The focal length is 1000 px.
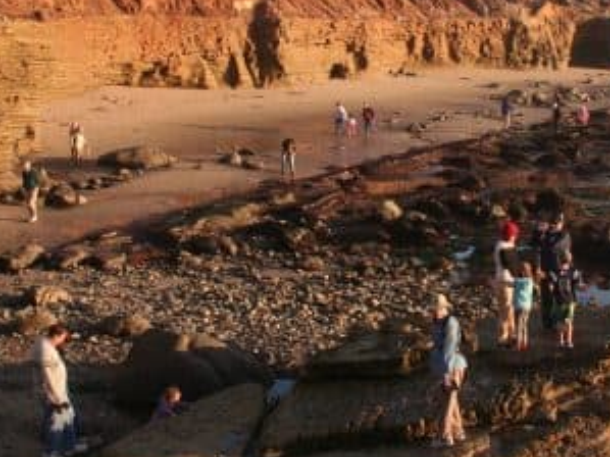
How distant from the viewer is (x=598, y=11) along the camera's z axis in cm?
7368

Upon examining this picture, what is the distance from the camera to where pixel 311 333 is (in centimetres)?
1657

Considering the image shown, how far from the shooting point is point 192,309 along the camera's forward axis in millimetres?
17861

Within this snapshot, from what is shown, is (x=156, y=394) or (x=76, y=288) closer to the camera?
(x=156, y=394)

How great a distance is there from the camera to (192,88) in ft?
151

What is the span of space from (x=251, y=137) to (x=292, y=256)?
15.0 metres

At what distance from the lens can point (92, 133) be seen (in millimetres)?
34768

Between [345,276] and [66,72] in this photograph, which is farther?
[66,72]

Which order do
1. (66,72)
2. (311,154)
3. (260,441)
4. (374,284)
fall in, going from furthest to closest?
(66,72), (311,154), (374,284), (260,441)

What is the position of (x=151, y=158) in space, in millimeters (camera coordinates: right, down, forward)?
(-4547, -2159, 30517)

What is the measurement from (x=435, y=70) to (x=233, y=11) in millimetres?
15934

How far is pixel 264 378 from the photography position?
1401cm

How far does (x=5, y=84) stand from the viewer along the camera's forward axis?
26.7m

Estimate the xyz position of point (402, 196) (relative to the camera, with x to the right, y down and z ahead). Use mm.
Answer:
(2840, -920, 28660)

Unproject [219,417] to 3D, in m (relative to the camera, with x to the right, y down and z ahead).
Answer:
(-0.95, 2.13, 11.86)

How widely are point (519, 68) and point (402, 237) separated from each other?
44085mm

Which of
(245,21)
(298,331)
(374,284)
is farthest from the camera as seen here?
(245,21)

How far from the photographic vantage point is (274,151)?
1351 inches

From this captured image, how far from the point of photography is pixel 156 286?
19.4m

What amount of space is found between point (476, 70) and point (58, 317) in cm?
4893

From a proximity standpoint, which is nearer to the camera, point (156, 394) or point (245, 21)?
point (156, 394)

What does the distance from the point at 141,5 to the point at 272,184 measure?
796 inches

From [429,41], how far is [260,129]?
83.3ft
